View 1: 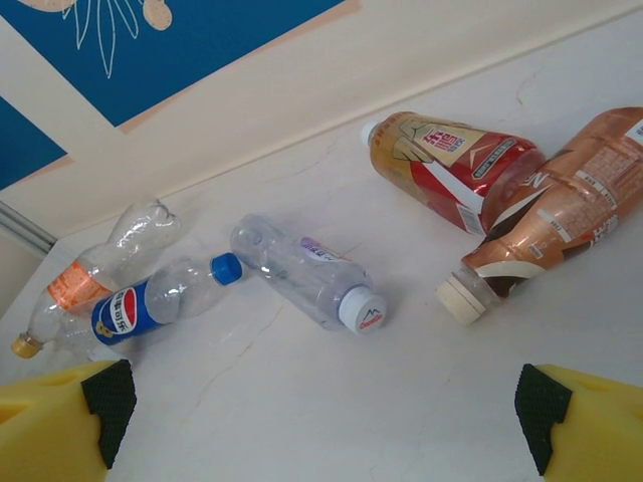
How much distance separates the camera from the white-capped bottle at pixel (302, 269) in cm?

31.1 cm

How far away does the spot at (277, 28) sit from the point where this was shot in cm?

46.8 cm

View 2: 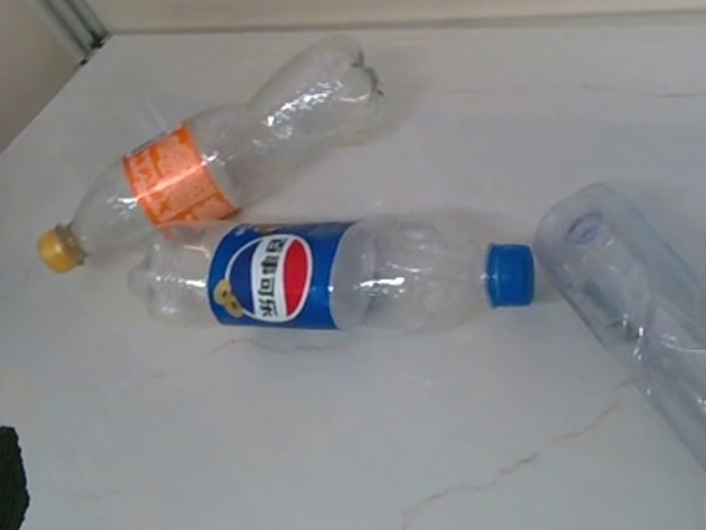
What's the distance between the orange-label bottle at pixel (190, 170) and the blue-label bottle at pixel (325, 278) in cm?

14.4 cm

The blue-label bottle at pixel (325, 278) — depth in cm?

35.7 cm

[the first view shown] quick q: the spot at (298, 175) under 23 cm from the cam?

no

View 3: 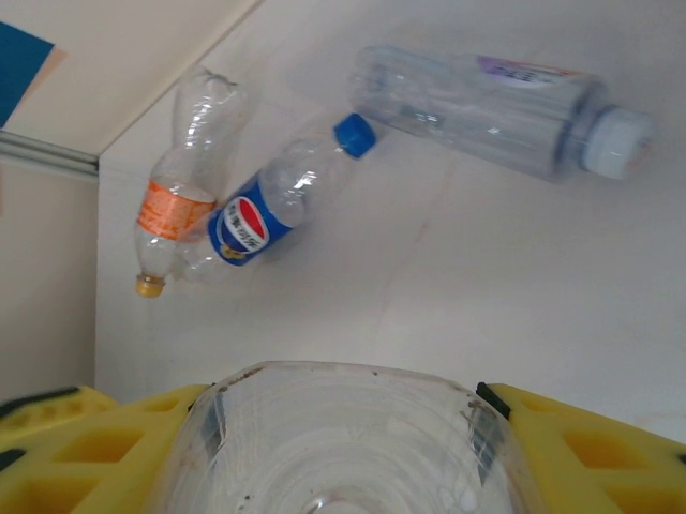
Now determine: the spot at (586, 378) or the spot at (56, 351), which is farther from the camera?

the spot at (56, 351)

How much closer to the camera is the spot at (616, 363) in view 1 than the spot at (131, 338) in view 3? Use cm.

36.4 cm

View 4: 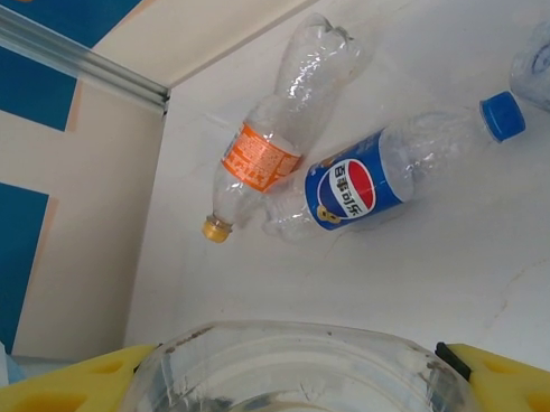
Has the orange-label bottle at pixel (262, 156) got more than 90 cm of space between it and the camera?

no

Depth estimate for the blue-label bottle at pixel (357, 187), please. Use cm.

33.8 cm

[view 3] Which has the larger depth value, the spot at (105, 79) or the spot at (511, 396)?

the spot at (105, 79)

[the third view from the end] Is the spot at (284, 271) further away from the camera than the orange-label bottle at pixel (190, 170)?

no

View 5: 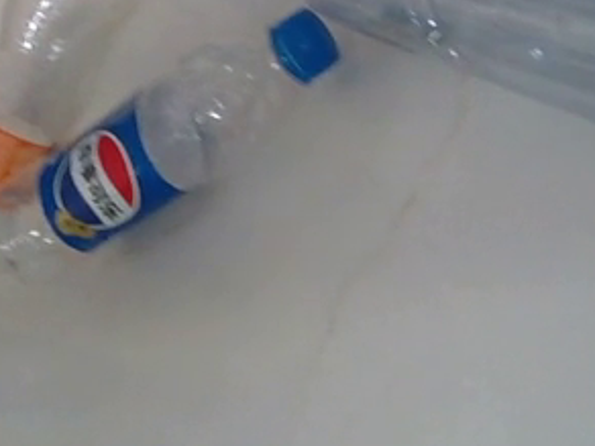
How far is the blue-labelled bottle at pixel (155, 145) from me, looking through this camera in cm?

37.4 cm

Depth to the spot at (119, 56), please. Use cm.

49.6 cm

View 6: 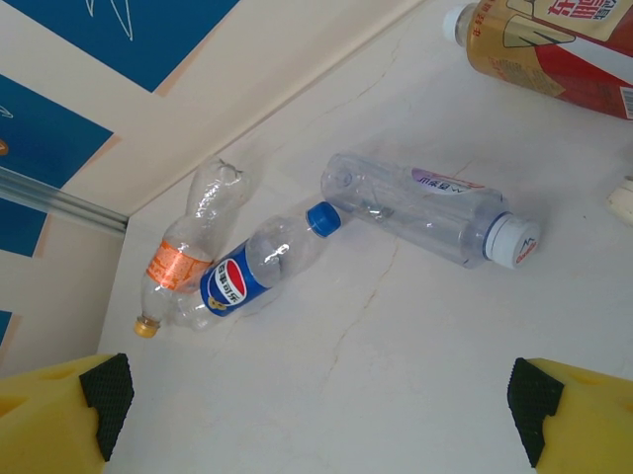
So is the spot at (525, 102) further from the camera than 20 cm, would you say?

yes

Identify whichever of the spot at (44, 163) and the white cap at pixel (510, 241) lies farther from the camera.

the spot at (44, 163)

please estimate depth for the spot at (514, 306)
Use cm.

25.4 cm

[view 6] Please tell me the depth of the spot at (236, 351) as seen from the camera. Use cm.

43.1 cm

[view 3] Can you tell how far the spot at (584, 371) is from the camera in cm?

22.7 cm

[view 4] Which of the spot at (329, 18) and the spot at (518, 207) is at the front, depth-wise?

the spot at (518, 207)

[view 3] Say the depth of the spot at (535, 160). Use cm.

22.0 cm

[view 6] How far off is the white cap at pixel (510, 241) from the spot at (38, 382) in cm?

23.2 cm

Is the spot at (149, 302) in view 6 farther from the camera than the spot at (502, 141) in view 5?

yes

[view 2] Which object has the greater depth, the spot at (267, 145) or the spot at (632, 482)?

the spot at (267, 145)

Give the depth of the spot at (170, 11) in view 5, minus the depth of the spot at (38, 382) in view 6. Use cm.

40.1 cm

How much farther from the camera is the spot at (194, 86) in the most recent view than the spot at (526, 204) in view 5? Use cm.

24.2 cm

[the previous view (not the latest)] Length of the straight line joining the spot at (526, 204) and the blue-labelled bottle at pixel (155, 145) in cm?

16.7 cm

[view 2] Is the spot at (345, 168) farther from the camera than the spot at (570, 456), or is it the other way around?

the spot at (345, 168)

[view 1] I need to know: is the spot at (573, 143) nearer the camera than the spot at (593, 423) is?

no

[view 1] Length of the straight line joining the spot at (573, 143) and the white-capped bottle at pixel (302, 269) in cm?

20.2 cm

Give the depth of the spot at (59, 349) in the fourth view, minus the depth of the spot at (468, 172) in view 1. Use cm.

40.7 cm

